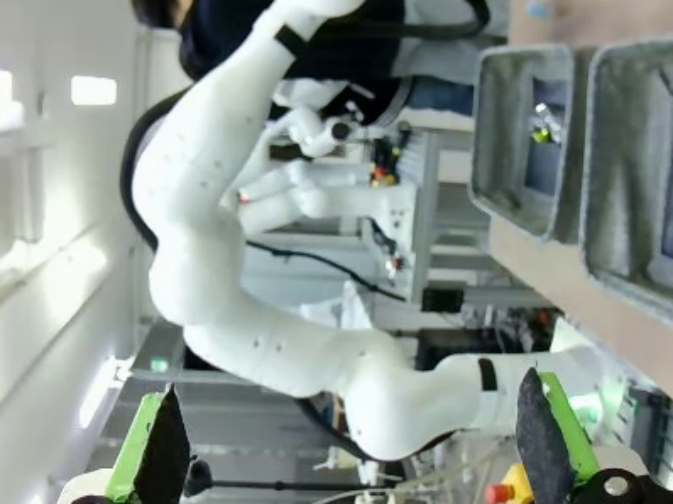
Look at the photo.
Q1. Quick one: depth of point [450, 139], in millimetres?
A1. Approximately 2093 mm.

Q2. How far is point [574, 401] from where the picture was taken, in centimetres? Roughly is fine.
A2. Approximately 87 cm.

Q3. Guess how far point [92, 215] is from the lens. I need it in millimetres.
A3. Approximately 4437 mm.

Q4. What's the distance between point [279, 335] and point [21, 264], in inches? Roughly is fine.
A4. Approximately 114 in.

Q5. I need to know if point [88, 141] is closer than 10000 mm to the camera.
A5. Yes.

